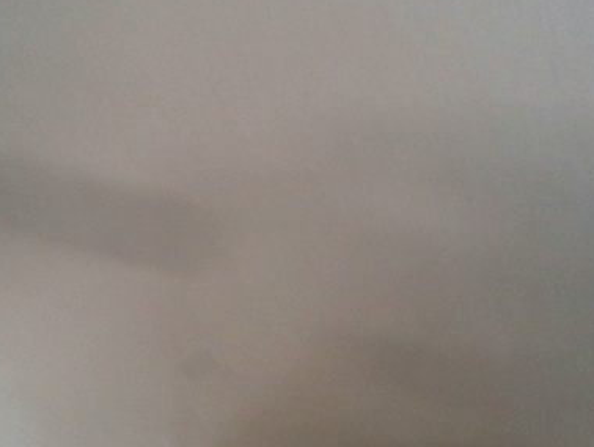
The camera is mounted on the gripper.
[request] Estimate how far from the lens the surface at x=52, y=337 is. Measure in inches. Round it. Digits only.
[reply] 13
[request] Distance of the surface at x=300, y=381 from the lens in inches? Round it. Digits only.
[reply] 13
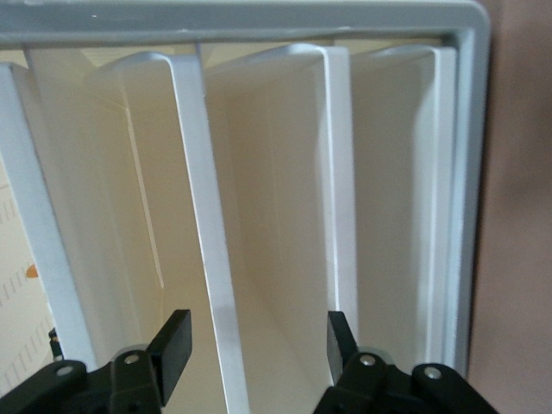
[request] Estimate how far from the lens the surface at x=479, y=263 is. Measure in inches. Round it. Digits only.
[reply] 8
[request] Distance of the surface at x=124, y=316 from the lens in inches? Round it. Digits only.
[reply] 8
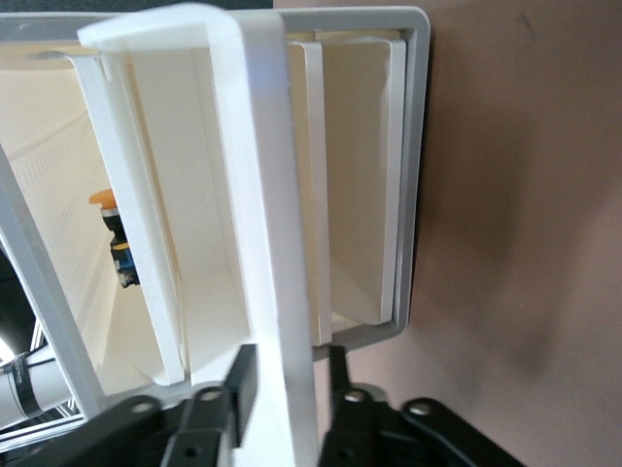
[request] Estimate how far from the lens the surface at x=515, y=75 is. Measure in inches. Round it. Digits only.
[reply] 8
[request] Distance of the surface at x=259, y=307 from the lens in inches? Round it. Digits only.
[reply] 6
